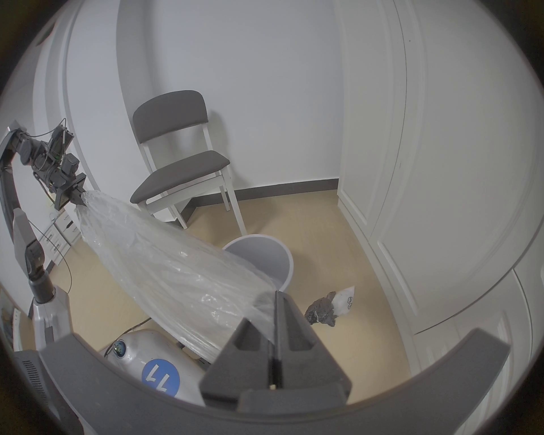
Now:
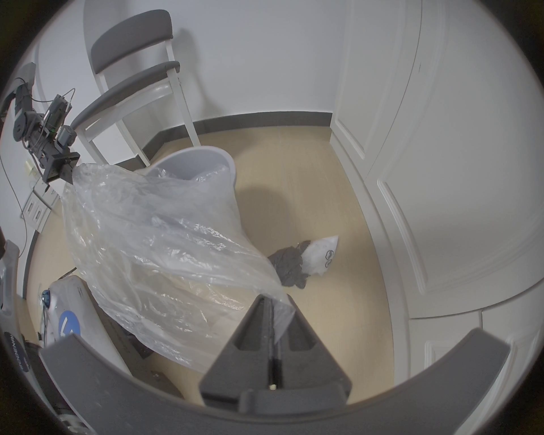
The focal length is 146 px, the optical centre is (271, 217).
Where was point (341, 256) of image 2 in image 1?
[358, 299]
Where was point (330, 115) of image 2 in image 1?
[335, 182]
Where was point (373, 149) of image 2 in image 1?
[372, 219]
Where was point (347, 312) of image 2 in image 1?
[367, 339]
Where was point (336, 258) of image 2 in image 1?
[355, 301]
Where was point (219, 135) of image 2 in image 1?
[246, 204]
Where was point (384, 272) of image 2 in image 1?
[392, 306]
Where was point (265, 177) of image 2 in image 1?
[292, 243]
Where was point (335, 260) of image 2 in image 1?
[355, 303]
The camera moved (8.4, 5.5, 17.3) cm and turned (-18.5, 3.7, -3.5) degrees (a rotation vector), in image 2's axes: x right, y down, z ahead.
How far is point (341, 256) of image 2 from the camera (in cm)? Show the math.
In image 1: (358, 299)
Lens distortion: too large to triangulate
Depth ≈ 37.8 cm
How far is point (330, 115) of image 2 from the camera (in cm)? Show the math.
In image 1: (335, 182)
Lens distortion: too large to triangulate
Depth ≈ 73.0 cm
